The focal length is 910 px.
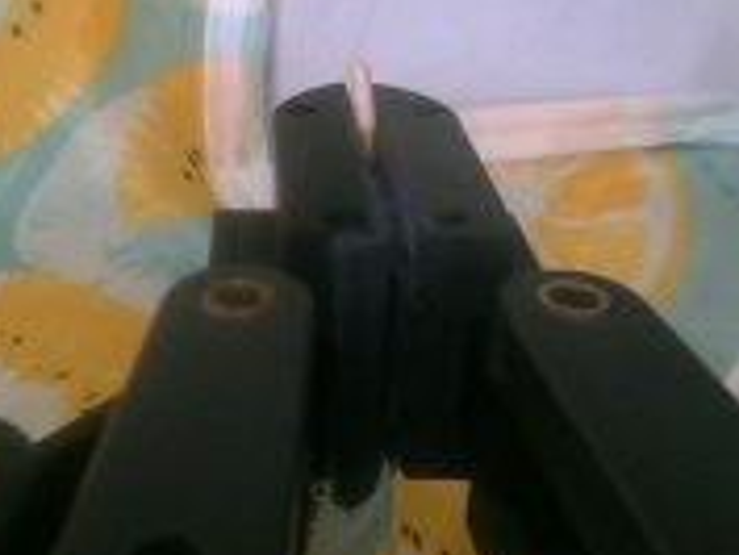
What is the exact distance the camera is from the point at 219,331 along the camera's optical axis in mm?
76

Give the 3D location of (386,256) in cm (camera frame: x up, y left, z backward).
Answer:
(0.2, -0.1, -9.0)

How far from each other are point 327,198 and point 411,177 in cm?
1.0

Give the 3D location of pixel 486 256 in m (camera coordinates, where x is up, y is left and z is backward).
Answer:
(0.002, -0.011, -0.090)

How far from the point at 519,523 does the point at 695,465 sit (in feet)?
0.075

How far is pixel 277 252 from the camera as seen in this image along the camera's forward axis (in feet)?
0.311

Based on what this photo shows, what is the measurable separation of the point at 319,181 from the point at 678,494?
0.052m

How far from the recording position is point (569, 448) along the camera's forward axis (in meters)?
0.068

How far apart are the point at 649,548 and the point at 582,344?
0.88 inches

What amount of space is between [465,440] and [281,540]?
4.1cm

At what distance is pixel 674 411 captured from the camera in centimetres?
7.0

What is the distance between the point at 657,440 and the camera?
66 mm

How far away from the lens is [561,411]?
0.070 meters

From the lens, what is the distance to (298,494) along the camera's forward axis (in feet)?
0.208

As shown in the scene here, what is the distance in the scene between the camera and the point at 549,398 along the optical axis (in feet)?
0.235

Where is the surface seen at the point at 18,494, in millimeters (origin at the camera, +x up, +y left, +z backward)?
(-15, 24, -60)

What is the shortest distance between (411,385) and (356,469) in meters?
0.012

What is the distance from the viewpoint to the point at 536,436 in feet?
0.244
